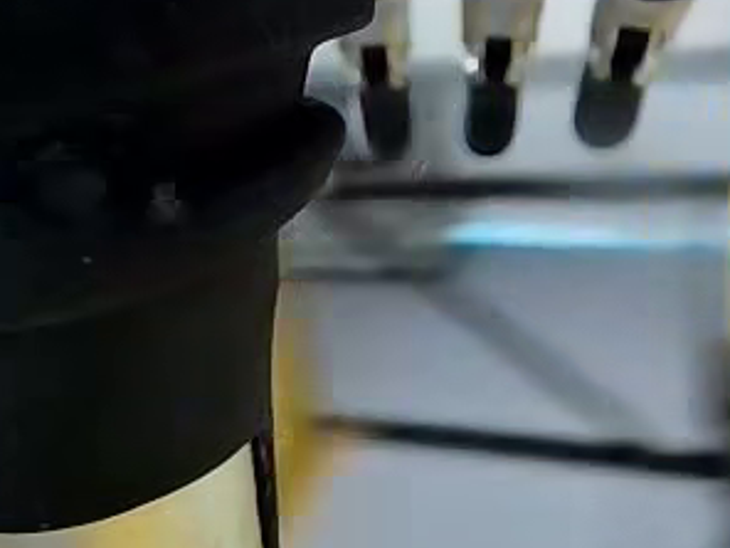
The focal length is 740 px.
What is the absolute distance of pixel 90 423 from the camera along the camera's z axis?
6.7 centimetres

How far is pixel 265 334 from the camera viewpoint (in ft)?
0.253

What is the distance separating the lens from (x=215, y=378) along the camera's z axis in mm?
73

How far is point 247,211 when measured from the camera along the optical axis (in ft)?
0.203

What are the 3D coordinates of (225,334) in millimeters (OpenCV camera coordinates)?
(-13, 6, 71)

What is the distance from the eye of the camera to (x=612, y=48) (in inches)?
5.48

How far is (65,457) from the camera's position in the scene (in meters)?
0.068

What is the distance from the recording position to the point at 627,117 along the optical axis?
0.533 feet

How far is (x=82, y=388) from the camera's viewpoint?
0.065 meters

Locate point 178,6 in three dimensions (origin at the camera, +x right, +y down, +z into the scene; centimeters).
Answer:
(-1.2, -1.8, 5.0)

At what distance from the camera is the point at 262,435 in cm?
8.2

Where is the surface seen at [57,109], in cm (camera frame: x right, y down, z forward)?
(-2.0, -1.1, 5.0)
